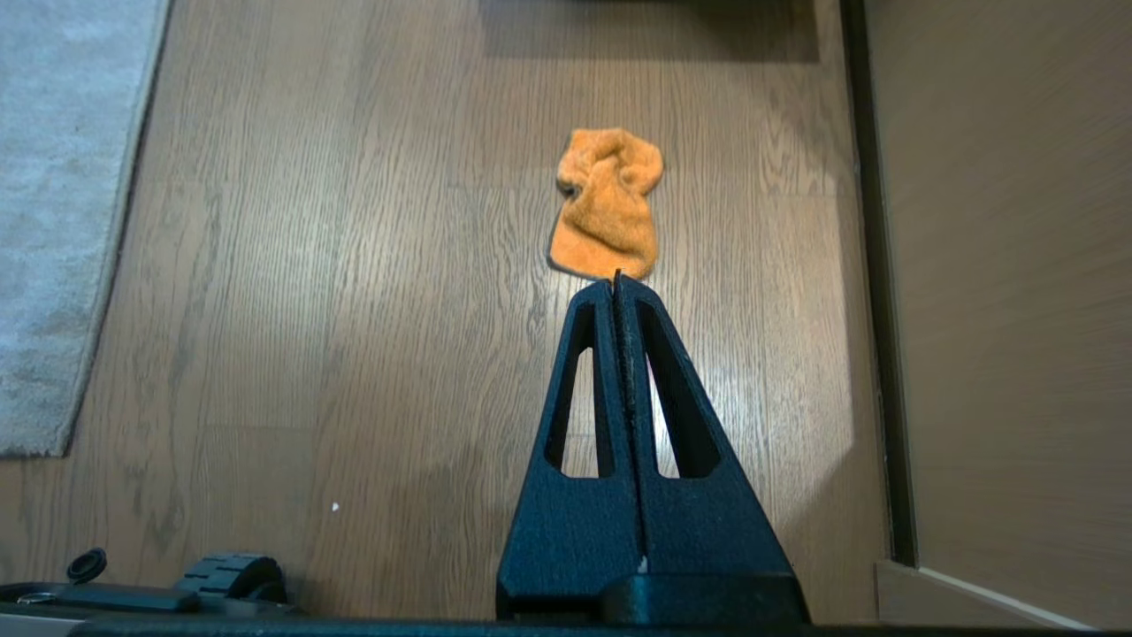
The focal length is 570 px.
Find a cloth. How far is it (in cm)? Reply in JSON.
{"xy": [609, 213], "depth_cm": 65.0}
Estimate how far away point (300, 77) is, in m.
0.739
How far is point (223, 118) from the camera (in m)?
0.728
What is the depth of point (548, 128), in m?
0.718
